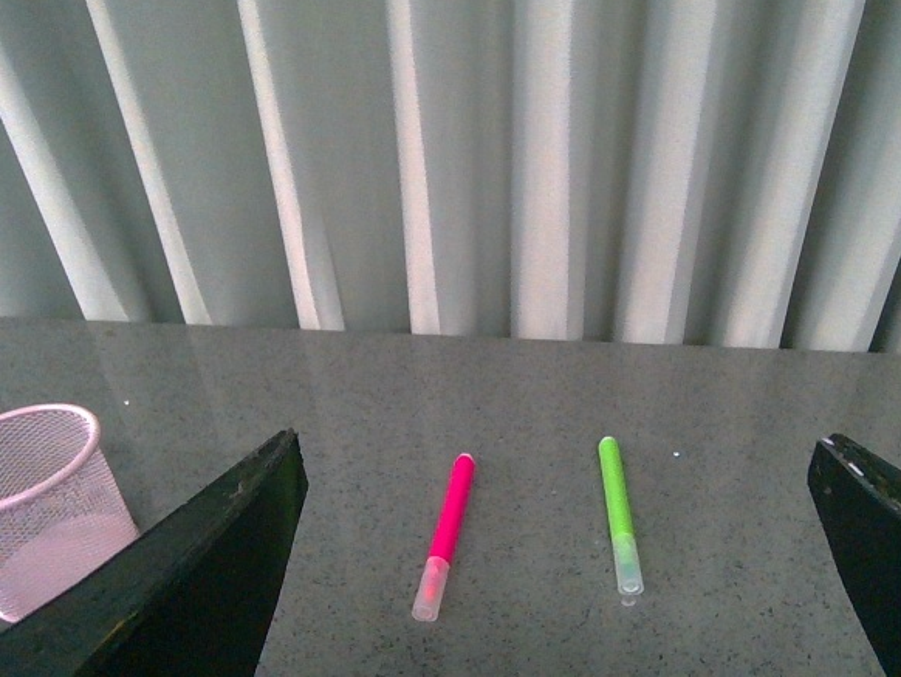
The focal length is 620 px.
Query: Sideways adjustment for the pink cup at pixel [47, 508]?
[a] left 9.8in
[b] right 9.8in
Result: a
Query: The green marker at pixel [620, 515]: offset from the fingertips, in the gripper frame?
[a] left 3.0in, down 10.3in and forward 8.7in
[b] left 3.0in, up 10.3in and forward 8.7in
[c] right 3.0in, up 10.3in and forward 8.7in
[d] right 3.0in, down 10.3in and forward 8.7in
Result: d
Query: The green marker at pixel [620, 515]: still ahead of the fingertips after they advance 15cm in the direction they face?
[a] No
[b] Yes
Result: b
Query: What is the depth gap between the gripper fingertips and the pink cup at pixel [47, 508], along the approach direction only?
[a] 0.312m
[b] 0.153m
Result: b
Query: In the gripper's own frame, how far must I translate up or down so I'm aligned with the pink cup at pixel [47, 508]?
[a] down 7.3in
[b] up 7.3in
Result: a
